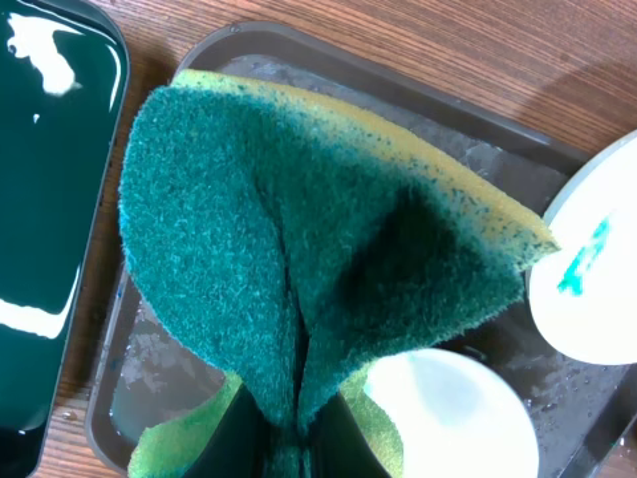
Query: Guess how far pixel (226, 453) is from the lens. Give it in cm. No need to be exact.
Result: I'd say 7 cm.
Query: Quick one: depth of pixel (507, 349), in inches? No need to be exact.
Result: About 13 in.
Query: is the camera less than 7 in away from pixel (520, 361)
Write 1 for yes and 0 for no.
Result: 0
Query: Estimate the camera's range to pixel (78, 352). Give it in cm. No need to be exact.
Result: Its depth is about 26 cm.
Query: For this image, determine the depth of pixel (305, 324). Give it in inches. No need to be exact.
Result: Close to 3 in.
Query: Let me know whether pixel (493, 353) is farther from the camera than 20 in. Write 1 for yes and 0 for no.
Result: 0
